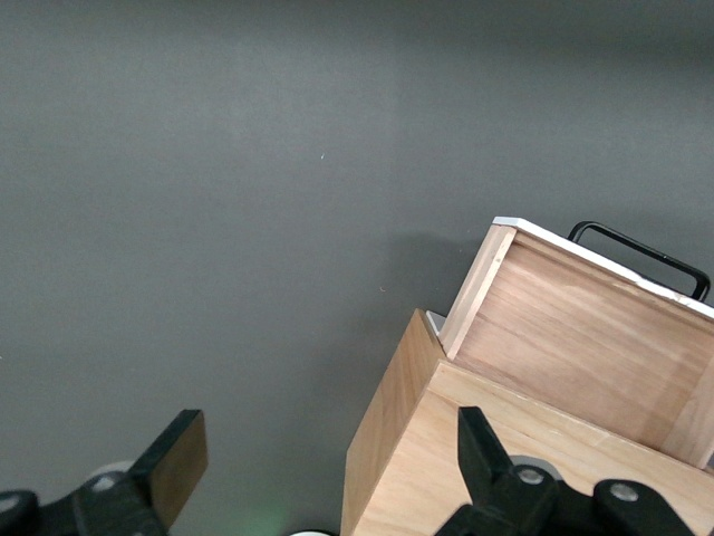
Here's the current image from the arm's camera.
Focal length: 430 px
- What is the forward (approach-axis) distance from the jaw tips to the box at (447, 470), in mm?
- 267 millimeters
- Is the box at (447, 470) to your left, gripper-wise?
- nope
